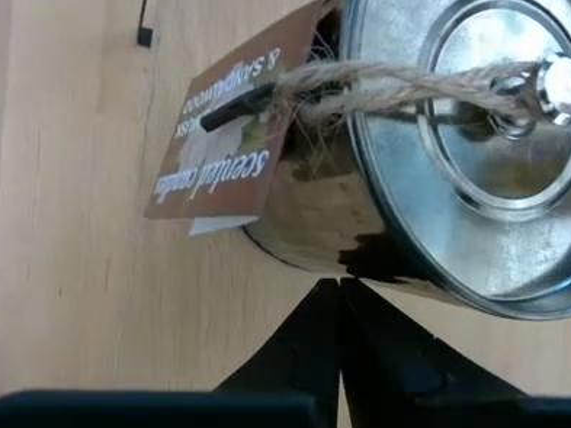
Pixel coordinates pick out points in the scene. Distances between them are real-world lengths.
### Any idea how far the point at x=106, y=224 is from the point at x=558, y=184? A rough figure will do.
about 243 mm

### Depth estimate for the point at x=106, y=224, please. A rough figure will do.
about 272 mm

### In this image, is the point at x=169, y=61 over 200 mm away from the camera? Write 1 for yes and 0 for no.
0

